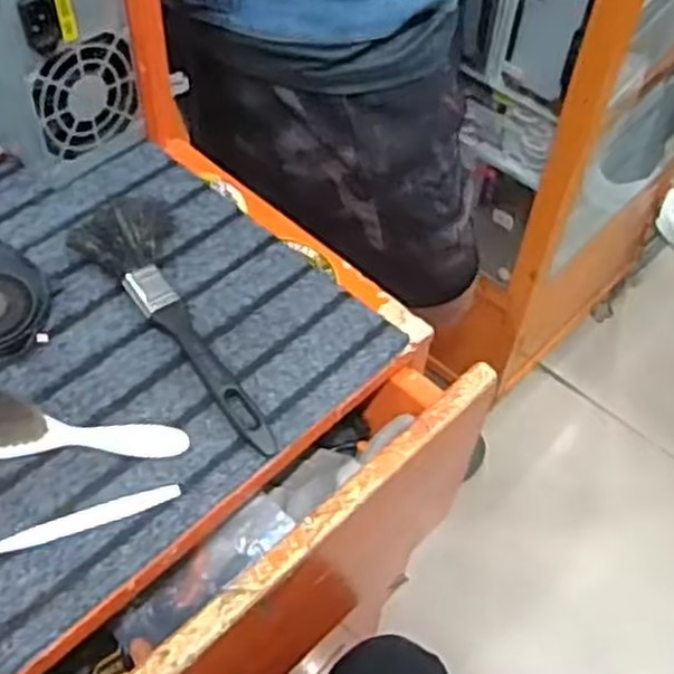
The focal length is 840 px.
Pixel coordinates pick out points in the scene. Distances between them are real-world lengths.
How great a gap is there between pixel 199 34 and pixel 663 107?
764 mm

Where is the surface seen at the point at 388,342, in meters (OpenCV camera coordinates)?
(0.034, 0.005, 0.548)

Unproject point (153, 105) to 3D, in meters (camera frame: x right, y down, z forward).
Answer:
(-0.133, -0.165, 0.639)

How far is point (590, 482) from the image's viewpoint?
1.386 m

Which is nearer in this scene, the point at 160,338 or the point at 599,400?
the point at 160,338

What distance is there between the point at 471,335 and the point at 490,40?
462 mm

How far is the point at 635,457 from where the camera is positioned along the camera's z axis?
4.630ft

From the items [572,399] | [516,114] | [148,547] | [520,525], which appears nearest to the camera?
[148,547]

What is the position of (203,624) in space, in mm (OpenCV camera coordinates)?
(-70, 152, 428)

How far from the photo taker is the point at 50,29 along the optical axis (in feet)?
1.788

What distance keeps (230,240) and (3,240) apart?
153 millimetres

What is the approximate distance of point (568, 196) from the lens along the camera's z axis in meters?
1.031

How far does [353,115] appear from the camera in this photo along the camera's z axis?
2.359ft

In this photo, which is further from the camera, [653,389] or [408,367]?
[653,389]

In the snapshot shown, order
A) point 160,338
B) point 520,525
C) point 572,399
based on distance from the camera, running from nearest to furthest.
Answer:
point 160,338, point 520,525, point 572,399

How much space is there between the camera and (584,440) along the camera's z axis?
143.3 cm

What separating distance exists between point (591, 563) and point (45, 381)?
41.20 inches

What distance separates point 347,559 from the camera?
834 millimetres

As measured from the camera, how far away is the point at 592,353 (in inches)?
61.50

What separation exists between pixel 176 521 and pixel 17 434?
0.337 feet

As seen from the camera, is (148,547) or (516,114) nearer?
(148,547)

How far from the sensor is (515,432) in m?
1.428

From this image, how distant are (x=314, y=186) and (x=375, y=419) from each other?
276mm
